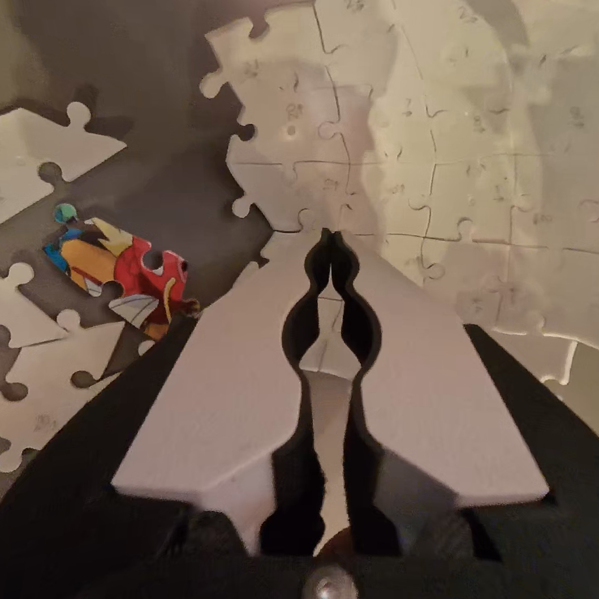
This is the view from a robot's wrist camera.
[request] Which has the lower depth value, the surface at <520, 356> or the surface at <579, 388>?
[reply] surface at <520, 356>
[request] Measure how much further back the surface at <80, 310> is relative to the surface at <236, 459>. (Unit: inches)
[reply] 2.4
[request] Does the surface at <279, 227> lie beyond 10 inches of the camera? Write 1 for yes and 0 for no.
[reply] 0
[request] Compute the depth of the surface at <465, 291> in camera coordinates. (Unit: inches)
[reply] 5.5
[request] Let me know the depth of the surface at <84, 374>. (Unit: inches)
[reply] 5.2
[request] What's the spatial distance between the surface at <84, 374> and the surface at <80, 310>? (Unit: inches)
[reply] 0.7
